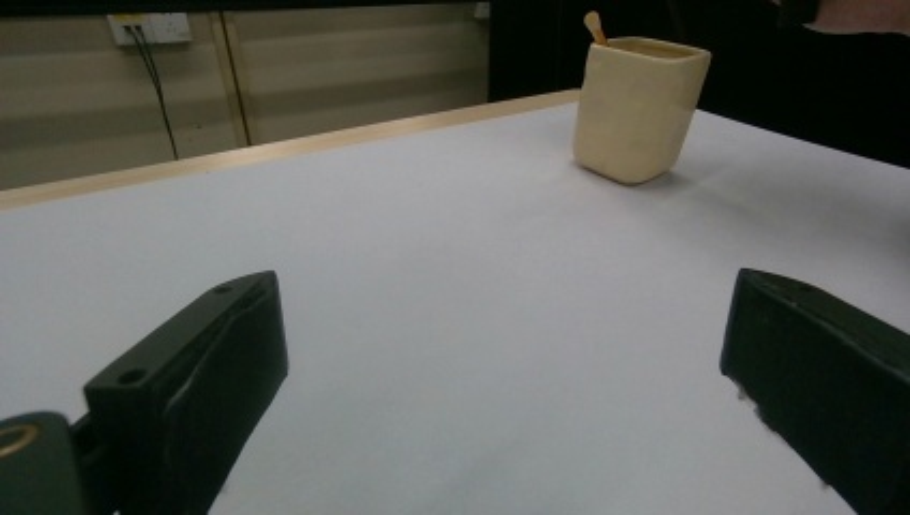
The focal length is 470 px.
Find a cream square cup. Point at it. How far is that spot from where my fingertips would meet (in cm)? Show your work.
Where the fingertips would meet: pixel (495, 289), depth ~ 11.4 cm
Cream square cup: pixel (647, 71), depth ~ 36.6 cm
Ahead = object depth - fingertip depth = 36.6 - 11.4 = 25.2 cm
Right of the fingertips ~ 14.2 cm
Down from the fingertips ~ -15.5 cm
Straight-line distance = sqrt(ahead**2 + right**2 + down**2) = sqrt(25.2**2 + 14.2**2 + (-15.5)**2) = 32.8 cm
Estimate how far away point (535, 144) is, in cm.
49.6
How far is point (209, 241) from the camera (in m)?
0.32
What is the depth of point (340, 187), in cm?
39.7
